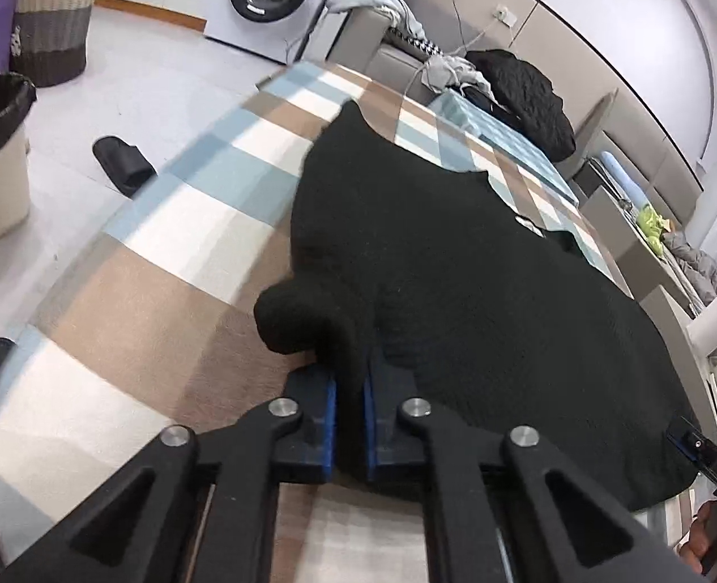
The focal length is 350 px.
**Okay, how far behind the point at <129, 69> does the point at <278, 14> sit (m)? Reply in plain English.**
Seen from the camera, the point at <278, 14> lies further off than the point at <129, 69> by about 0.37 m.

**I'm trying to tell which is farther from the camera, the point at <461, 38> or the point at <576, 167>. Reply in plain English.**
Checking the point at <461, 38> against the point at <576, 167>, the farther from the camera turns out to be the point at <576, 167>.

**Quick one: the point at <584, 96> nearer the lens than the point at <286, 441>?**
Nope.

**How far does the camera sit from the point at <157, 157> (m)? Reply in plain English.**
The distance between the lens and the point at <157, 157> is 0.98 m.

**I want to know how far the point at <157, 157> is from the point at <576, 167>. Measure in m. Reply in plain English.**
Taking depth into account, the point at <157, 157> and the point at <576, 167> are 3.15 m apart.

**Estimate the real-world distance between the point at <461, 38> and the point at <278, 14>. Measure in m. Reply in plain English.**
Between the point at <461, 38> and the point at <278, 14>, the distance is 1.37 m.

